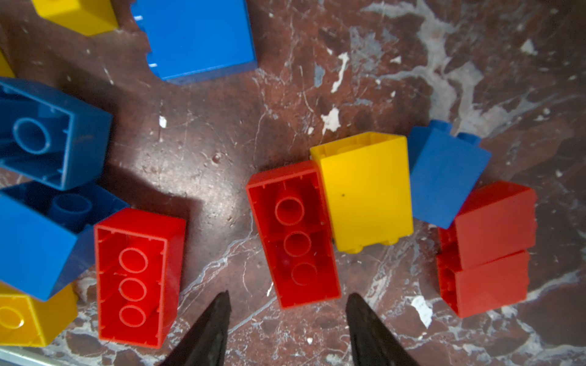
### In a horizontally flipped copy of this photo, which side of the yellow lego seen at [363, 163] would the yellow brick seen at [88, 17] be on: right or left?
right

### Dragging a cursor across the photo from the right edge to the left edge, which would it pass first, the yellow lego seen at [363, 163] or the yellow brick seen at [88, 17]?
the yellow lego

